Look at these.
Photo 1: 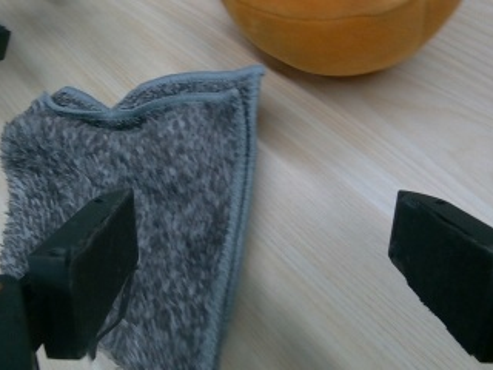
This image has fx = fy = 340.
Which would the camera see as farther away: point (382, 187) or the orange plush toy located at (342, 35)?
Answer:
point (382, 187)
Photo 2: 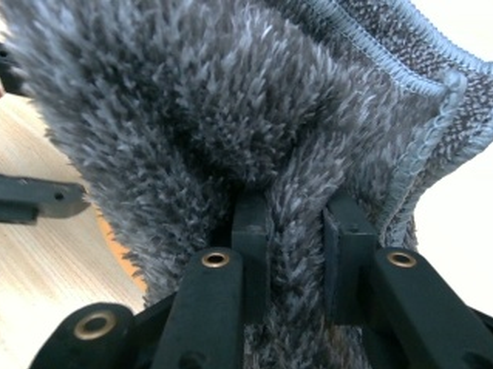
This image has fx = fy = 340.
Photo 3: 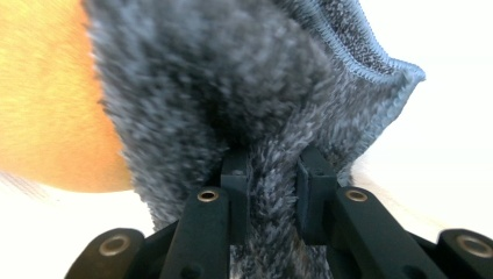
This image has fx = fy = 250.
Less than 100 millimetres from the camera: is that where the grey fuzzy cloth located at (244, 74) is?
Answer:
Yes.
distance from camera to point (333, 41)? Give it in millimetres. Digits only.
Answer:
100
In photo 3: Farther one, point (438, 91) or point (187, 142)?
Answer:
point (438, 91)
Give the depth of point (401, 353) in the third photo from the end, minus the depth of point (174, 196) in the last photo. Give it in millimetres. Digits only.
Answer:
55
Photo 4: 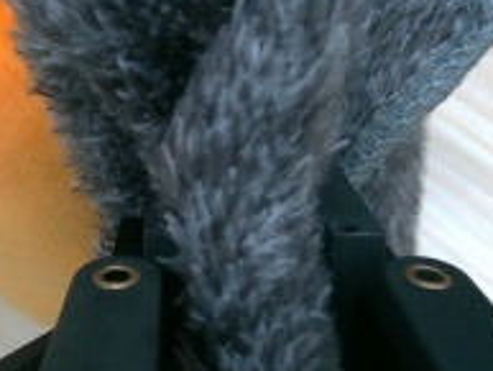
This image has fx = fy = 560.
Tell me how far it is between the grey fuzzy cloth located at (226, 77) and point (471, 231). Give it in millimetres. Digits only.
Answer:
171
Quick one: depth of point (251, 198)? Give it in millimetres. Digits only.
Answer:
73
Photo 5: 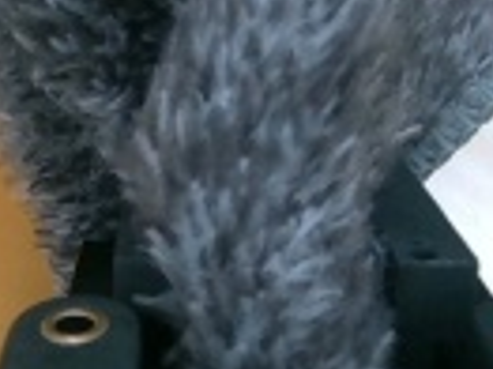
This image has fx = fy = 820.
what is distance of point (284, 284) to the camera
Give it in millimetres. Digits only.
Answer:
76
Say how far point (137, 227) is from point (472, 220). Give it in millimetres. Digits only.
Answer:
168
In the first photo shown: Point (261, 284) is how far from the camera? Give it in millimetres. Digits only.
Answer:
160
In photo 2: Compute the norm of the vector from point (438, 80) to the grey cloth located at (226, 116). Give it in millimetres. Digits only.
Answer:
70
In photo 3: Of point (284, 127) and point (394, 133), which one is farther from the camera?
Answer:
point (394, 133)
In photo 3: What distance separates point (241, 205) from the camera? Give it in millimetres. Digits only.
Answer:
74
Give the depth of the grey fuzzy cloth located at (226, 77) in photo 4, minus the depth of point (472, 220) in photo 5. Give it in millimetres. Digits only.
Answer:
-160
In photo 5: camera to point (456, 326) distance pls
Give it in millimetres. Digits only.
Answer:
79
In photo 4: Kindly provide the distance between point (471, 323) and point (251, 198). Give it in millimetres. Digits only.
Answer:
29
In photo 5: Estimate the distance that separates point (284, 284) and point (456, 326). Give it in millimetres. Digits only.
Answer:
17
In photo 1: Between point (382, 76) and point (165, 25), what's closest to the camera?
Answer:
point (382, 76)
